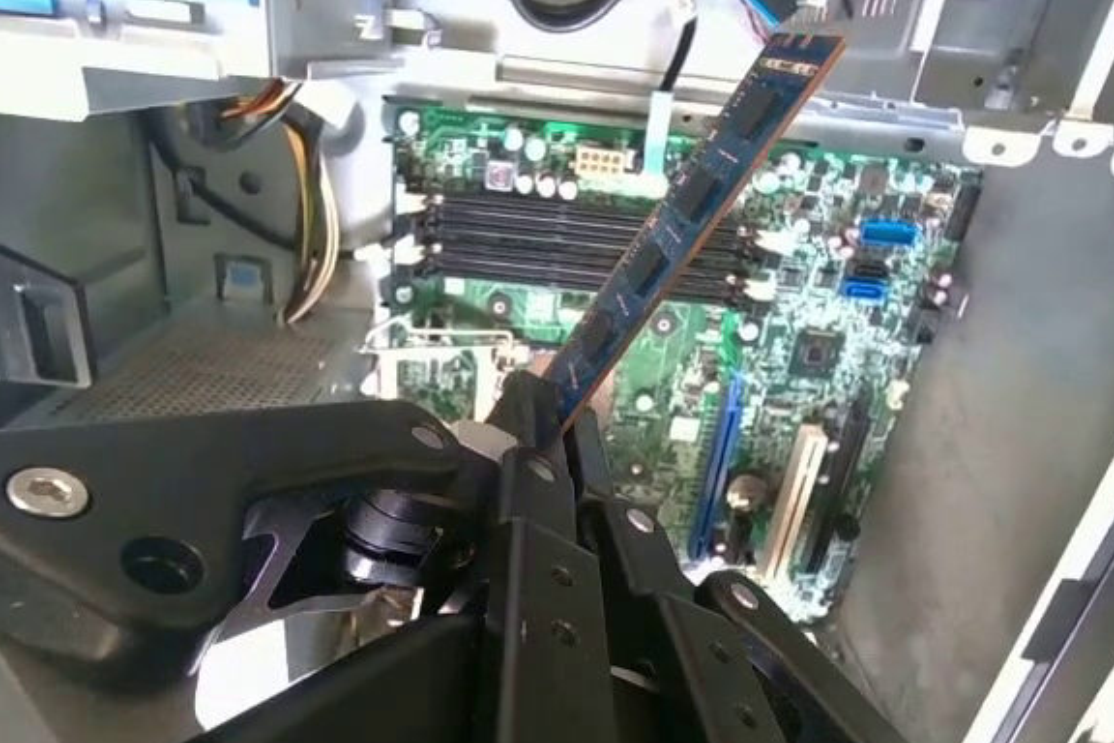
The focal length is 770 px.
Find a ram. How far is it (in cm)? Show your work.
Position in the image: (675, 204)
Edge pixels: (558, 386), (813, 35)
Span in pixels = √((813 - 558)² + (386 - 35)²) = 434 px
Physical span ≈ 7.8 cm
Distance from the camera = focal length · physical span / span in pixels = 770 · 7.8 / 434 = 13.8 cm
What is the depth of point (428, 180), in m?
0.32
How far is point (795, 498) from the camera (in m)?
0.38
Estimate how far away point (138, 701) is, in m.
0.07
